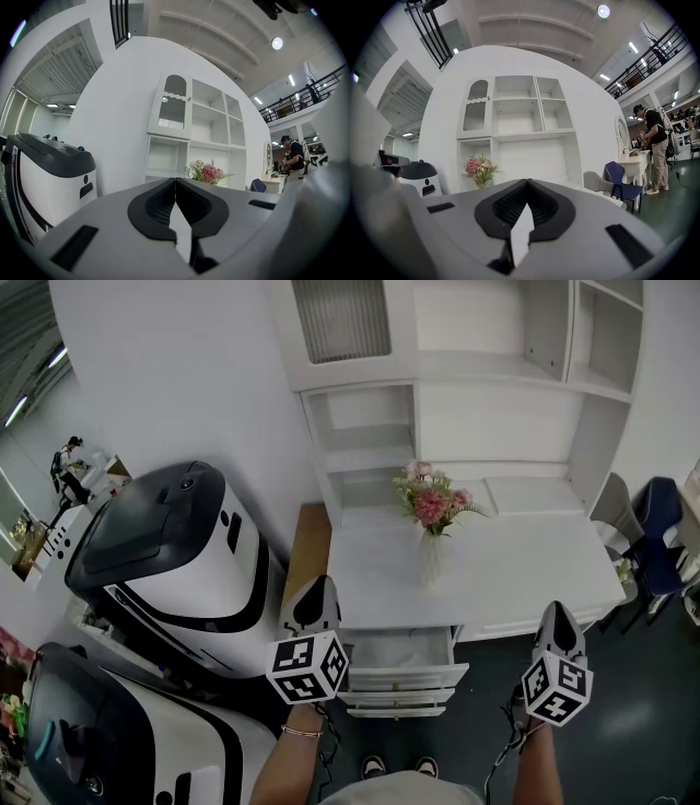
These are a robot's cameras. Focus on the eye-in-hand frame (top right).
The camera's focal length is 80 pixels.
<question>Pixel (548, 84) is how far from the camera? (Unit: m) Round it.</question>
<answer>0.87 metres</answer>
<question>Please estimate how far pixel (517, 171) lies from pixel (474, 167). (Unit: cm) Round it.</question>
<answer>56 centimetres</answer>
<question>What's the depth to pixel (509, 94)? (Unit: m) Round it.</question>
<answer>0.94 metres</answer>
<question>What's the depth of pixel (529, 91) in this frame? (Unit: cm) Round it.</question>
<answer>97 centimetres</answer>
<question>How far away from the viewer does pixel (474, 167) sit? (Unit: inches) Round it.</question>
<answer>11 inches</answer>
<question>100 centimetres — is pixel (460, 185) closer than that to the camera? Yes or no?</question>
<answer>yes</answer>
